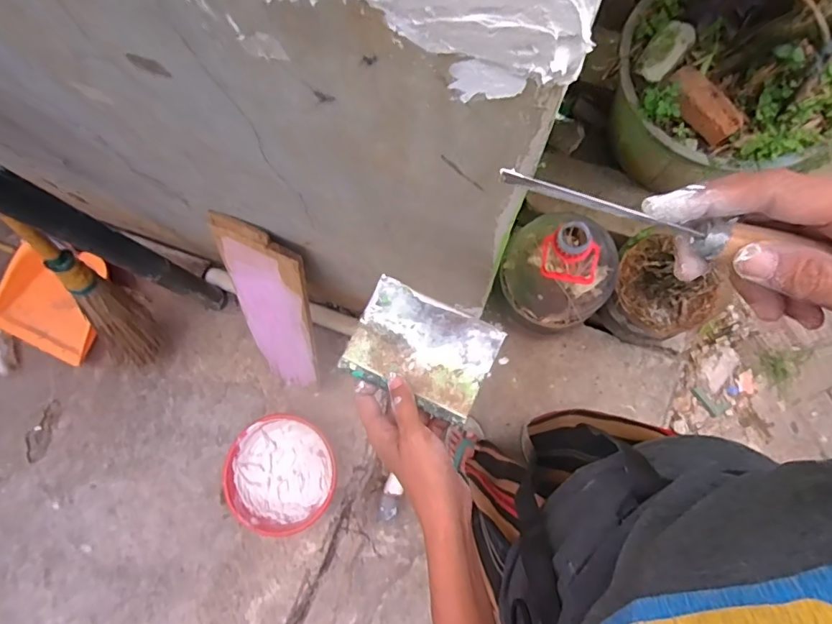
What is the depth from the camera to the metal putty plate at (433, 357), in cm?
42.2
